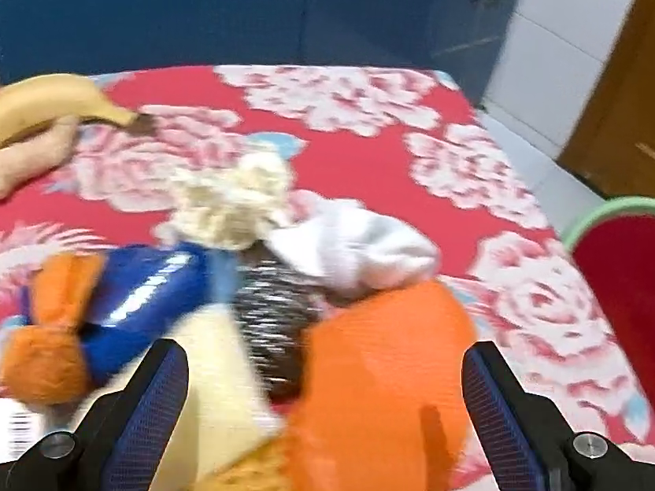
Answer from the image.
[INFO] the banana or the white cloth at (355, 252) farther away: the banana
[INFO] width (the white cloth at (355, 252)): 4.2 cm
